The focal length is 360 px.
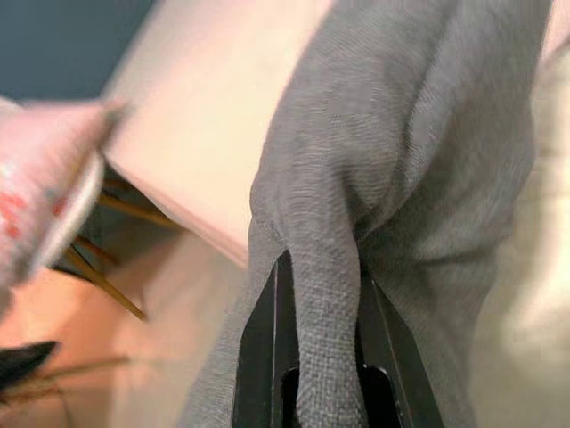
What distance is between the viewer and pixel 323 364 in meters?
0.063

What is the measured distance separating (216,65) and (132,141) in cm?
25.7

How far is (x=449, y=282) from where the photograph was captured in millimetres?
118

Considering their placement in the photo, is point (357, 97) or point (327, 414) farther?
point (357, 97)

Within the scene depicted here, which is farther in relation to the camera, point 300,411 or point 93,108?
point 93,108

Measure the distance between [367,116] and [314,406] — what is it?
68 millimetres

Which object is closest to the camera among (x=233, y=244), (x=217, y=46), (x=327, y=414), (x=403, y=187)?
(x=327, y=414)

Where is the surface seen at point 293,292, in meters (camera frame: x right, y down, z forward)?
(0.002, 0.017, 0.073)

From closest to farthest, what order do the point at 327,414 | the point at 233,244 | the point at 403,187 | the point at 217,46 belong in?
1. the point at 327,414
2. the point at 403,187
3. the point at 233,244
4. the point at 217,46

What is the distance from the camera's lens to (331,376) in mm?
62

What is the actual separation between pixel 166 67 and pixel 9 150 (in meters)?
0.418

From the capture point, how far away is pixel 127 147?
81.9 centimetres

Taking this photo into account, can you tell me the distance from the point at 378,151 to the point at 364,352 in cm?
4.7

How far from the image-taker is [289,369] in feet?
0.208

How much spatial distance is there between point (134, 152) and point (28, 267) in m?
0.394

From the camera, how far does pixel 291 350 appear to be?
0.215 ft

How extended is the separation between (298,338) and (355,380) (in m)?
0.012

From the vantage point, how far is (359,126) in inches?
3.62

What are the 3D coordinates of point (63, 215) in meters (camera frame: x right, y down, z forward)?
(-0.540, 0.013, 0.874)

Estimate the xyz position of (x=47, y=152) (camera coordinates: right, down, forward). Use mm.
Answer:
(-559, -136, 844)

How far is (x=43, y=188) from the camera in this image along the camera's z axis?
33.21 inches

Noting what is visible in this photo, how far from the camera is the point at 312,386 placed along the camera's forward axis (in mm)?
62

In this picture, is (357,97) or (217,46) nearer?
(357,97)
